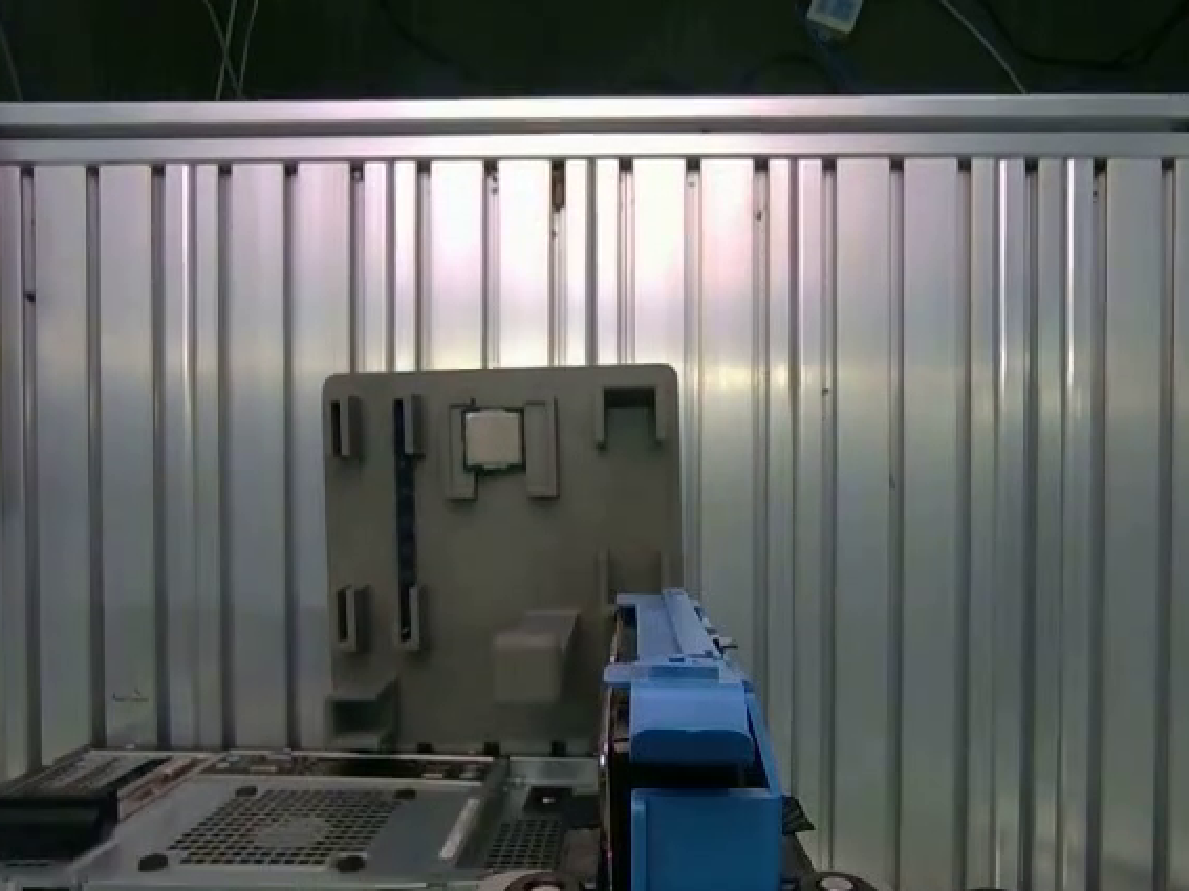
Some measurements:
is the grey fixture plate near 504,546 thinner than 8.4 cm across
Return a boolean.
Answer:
False
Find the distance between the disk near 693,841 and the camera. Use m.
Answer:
Roughly 0.114 m.
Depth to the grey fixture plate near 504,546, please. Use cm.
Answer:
Around 48.5 cm.
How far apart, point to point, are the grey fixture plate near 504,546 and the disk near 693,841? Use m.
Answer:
The distance is about 0.380 m.
